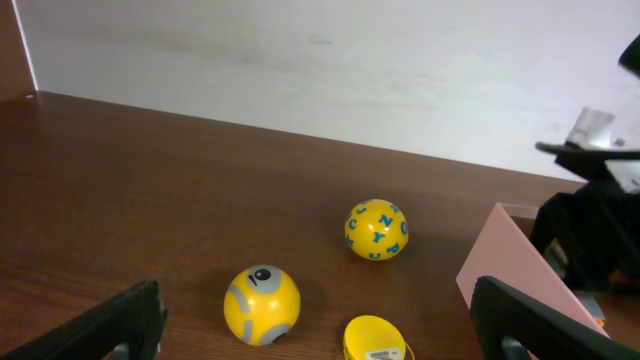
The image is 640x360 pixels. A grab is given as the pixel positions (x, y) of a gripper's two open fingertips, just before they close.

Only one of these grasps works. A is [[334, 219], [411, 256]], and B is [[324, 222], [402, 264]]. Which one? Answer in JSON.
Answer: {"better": "A", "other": "slips"}

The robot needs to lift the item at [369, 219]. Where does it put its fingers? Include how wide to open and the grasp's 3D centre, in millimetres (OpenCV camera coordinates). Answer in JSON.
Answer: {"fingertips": [[339, 225], [412, 240]], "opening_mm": 79, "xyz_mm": [57, 55, 341]}

